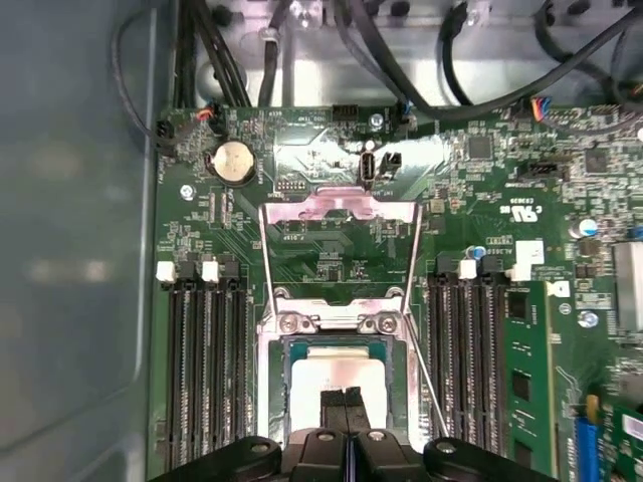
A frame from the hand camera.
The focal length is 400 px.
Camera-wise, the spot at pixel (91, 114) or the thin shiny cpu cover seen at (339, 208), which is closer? spot at pixel (91, 114)
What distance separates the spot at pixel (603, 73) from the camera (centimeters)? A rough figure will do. 20
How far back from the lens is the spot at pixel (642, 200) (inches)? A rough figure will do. 8
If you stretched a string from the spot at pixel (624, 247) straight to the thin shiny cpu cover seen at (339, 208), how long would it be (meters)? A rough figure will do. 0.14
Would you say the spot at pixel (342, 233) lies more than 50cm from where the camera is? no
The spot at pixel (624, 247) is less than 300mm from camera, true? yes
